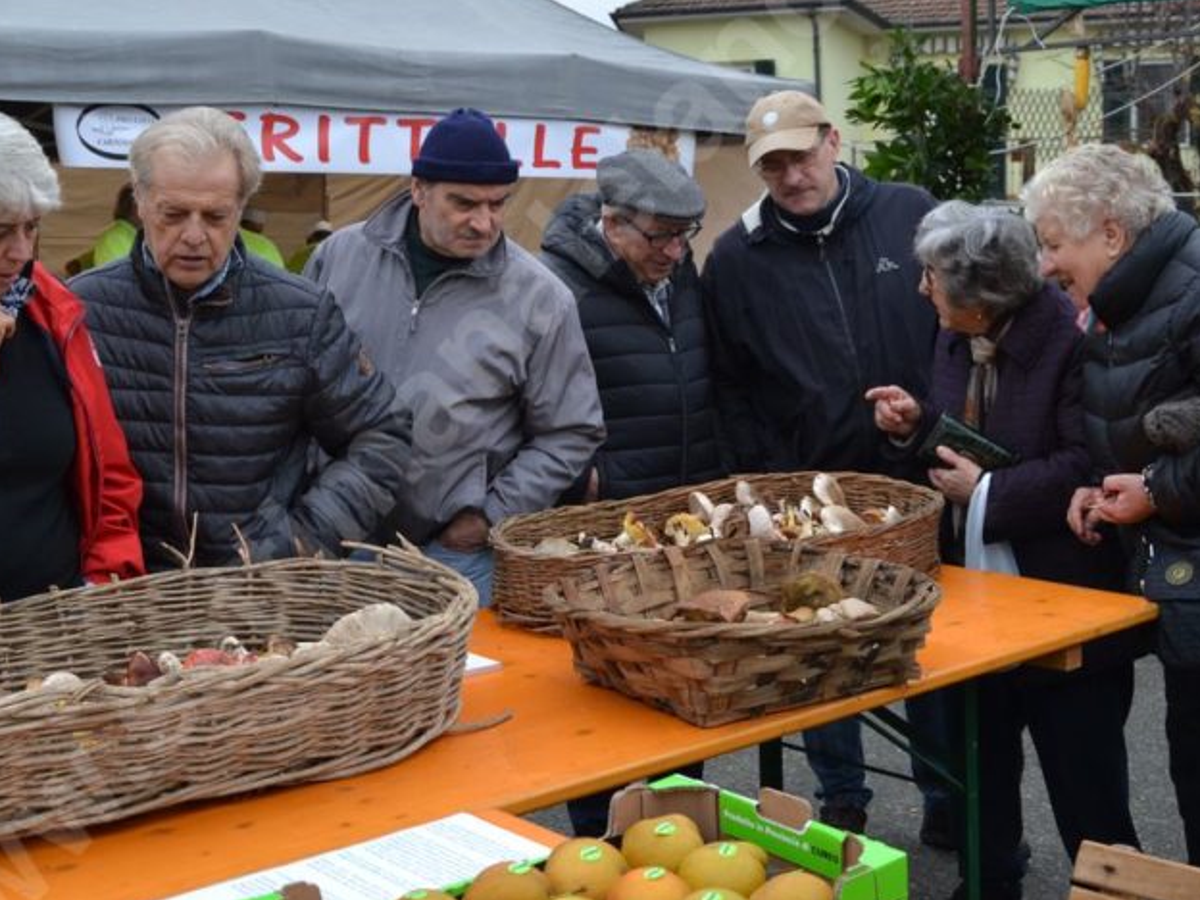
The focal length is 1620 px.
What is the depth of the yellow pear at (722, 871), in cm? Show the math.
Endpoints: (678, 867), (767, 877)
Real size: about 8.0 cm
Size in the image = sqrt((767 - 678)^2 + (877 - 867)^2) = 90 px
Distance from the camera = focal length * real size / size in the image = 1620 * 8.0 / 90 = 144.0 cm
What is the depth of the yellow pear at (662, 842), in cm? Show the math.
Endpoints: (620, 842), (704, 842)
Real size: about 7.9 cm
Size in the image = 704 - 620 = 84 px
Distance from the camera = focal length * real size / size in the image = 1620 * 7.9 / 84 = 152.4 cm
